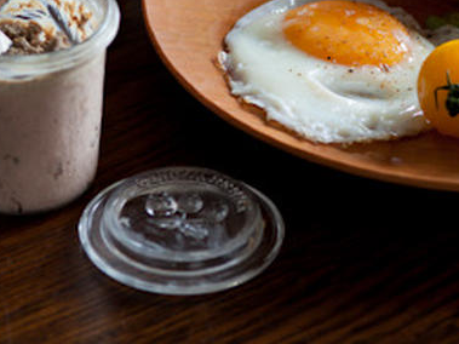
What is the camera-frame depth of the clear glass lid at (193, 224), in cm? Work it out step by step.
Edge pixels: (77, 230), (285, 230)
Physical size across the view ≈ 7.2 cm
Apparent size = 285 - 77 = 208 px
Focal length ≈ 2020 px
Depth = focal length * physical size / apparent size = 2020 * 7.2 / 208 = 69.9 cm
